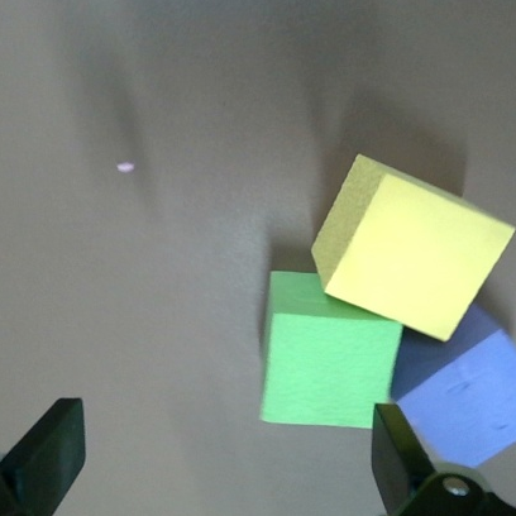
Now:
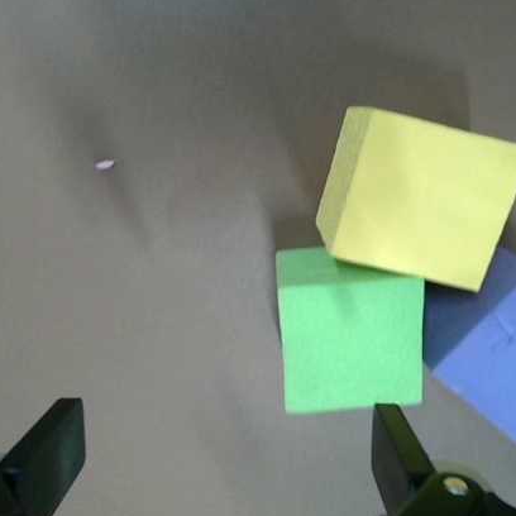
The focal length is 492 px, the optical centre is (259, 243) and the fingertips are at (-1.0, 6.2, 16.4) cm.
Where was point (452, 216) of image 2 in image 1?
[436, 276]
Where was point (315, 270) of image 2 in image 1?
[307, 298]
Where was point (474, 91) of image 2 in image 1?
[472, 159]
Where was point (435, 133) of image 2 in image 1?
[435, 201]
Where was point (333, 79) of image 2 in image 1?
[350, 124]
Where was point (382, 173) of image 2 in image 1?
[383, 230]
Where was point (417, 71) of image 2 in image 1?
[426, 131]
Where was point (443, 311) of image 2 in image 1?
[411, 352]
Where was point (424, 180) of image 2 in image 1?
[419, 242]
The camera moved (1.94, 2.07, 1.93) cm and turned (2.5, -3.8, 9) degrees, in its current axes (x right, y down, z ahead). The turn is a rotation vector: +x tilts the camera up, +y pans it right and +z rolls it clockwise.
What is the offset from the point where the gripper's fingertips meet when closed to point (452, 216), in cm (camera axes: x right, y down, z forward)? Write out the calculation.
Match in image 1: (436, 276)
Lens distortion: small
Without the rotation = (436, 276) rotated by (-2.5, 3.8, -9) degrees = (479, 267)
Shift in y = 267 - 216 = 51 px
Pixels from centre = 267 - 243 = 24 px
Depth = (focal length * move down - pixels from centre * move ahead) / shift = (492 * 2.07 - 24 * 1.93) / 51 = (1018.44 - 46.32) / 51 = 972.12 / 51 = 19.1 cm
Right of the camera = (x - centre x) * depth / focal length = (452 - 259) * 19.1 / 492 = 7.5 cm
Down from the camera = (y - centre y) * depth / focal length = (216 - 243) * 19.1 / 492 = -1.0 cm
Offset = (right, down, depth) - fingertips = (7.5, -1.0, 19.1) - (-1.0, 6.2, 16.4) = (8.5, -7.2, 2.7) cm
Between the fingers? no
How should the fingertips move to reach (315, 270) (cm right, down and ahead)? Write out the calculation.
Match in image 1: (307, 298)
Lens distortion: small
Without the rotation = (307, 298) rotated by (-2.5, 3.8, -9) degrees = (350, 309)
Shift in y = 309 - 270 = 39 px
Pixels from centre = 309 - 243 = 66 px
Depth = (focal length * move down - pixels from centre * move ahead) / shift = (492 * 2.07 - 66 * 1.93) / 39 = (1018.44 - 127.38) / 39 = 891.06 / 39 = 22.8 cm
Right of the camera = (x - centre x) * depth / focal length = (315 - 259) * 22.8 / 492 = 2.6 cm
Down from the camera = (y - centre y) * depth / focal length = (270 - 243) * 22.8 / 492 = 1.3 cm
Offset = (right, down, depth) - fingertips = (2.6, 1.3, 22.8) - (-1.0, 6.2, 16.4) = (3.6, -4.9, 6.4) cm
Between the fingers? no
